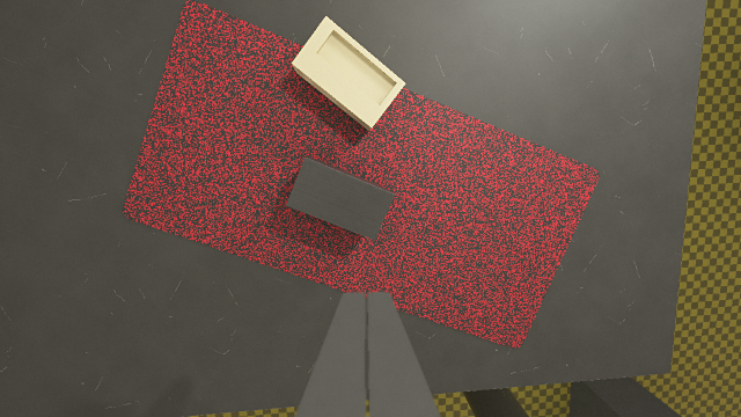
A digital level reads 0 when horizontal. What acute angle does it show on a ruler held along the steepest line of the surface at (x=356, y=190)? 0°
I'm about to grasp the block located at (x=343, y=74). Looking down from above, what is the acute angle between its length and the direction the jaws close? 38°
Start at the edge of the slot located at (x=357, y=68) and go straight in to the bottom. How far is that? 8 mm
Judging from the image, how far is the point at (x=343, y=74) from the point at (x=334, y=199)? 150 mm
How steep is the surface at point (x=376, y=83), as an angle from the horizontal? 0°
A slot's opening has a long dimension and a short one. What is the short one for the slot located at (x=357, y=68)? 33 mm
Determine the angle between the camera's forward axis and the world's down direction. 10°
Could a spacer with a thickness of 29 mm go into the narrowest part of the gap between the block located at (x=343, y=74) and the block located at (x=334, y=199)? yep
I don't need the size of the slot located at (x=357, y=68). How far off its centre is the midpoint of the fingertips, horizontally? 143 mm
